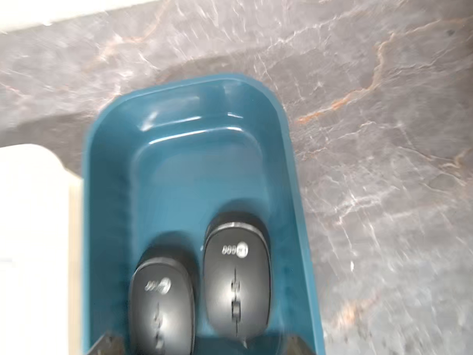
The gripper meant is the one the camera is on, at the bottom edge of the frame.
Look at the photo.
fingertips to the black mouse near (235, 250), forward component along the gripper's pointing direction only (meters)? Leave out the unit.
0.109
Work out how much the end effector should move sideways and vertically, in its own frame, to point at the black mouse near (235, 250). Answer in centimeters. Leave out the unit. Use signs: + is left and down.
[-2.3, 4.4]
